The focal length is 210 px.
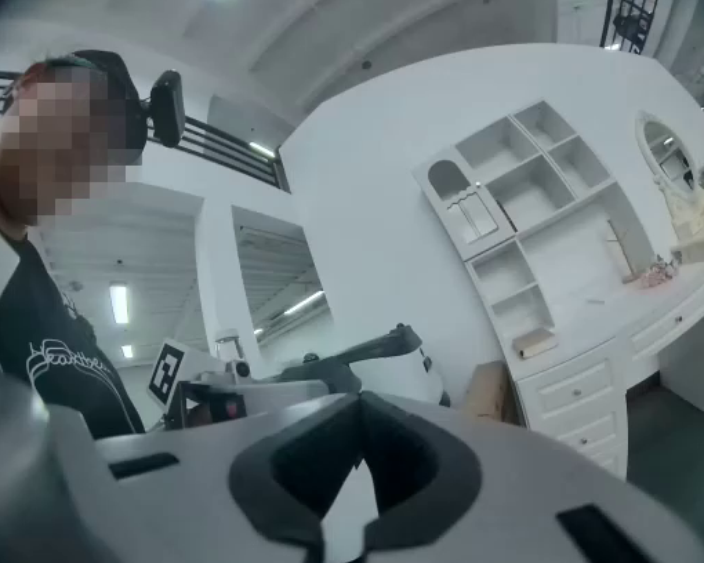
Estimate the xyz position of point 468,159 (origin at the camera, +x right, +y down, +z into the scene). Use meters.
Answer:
(0.751, -0.809, 1.141)

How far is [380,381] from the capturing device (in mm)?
842

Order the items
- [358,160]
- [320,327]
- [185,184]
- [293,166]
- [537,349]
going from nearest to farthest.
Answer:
[537,349] < [185,184] < [358,160] < [293,166] < [320,327]

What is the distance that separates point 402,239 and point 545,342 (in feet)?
3.58

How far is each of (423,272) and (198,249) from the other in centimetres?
156.2

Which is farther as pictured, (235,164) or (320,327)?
(320,327)

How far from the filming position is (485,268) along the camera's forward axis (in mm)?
1143

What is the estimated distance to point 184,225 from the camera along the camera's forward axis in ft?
5.20

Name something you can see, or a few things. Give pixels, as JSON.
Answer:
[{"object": "drawers", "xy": [579, 398]}]

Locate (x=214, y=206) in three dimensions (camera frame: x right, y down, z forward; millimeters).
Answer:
(-996, -551, 1324)

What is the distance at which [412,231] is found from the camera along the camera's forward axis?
1.42 m

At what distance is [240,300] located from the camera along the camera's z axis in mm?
1189

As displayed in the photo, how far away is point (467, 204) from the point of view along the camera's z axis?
99.9 cm

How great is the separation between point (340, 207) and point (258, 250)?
4.535ft

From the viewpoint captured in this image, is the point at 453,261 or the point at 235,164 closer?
the point at 453,261

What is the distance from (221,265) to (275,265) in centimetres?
198.9

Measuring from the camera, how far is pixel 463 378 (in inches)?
46.05

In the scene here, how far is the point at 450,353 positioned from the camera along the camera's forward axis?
1.24 m
